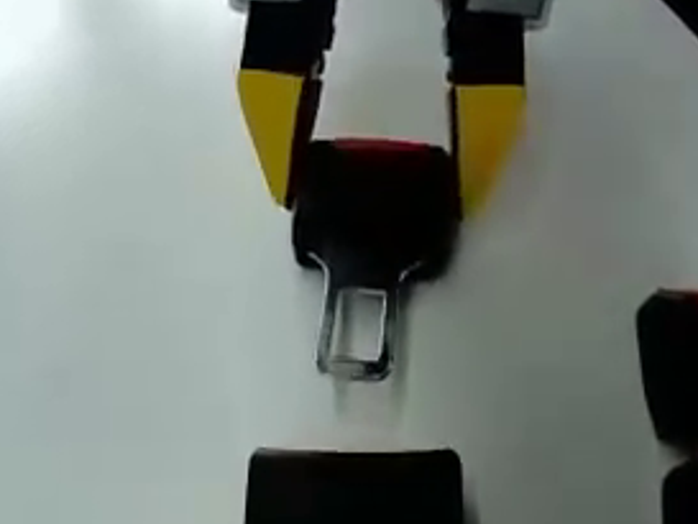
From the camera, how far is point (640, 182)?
20.1 cm

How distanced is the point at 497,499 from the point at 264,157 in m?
0.12

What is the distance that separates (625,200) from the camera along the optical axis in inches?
7.66

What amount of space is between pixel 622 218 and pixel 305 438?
0.14m

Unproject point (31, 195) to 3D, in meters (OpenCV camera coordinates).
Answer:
(-0.144, -0.039, 0.220)

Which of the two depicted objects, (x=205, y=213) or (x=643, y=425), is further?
(x=205, y=213)

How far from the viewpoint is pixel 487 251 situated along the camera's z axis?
0.18 m

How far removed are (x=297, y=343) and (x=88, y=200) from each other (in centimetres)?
11.9

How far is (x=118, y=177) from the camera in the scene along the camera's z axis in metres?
0.22

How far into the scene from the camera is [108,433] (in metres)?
0.15

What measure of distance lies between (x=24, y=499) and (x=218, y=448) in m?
0.07

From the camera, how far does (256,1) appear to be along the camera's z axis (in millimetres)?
152

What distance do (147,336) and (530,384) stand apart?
122mm

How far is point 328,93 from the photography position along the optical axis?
0.24m

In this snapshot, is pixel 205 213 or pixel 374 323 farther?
pixel 205 213

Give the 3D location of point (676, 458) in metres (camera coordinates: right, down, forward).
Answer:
(0.099, 0.053, 0.133)

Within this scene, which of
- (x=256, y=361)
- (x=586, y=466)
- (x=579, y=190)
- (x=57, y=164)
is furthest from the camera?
(x=57, y=164)

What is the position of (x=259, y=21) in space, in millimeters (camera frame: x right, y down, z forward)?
(-26, -75, 154)

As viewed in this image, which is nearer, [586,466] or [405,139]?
[586,466]

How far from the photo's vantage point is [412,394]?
15.0 centimetres

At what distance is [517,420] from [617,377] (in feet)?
0.12

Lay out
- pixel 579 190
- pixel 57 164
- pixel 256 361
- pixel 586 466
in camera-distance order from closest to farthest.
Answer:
pixel 586 466 → pixel 256 361 → pixel 579 190 → pixel 57 164

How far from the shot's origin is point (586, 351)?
15.6 centimetres
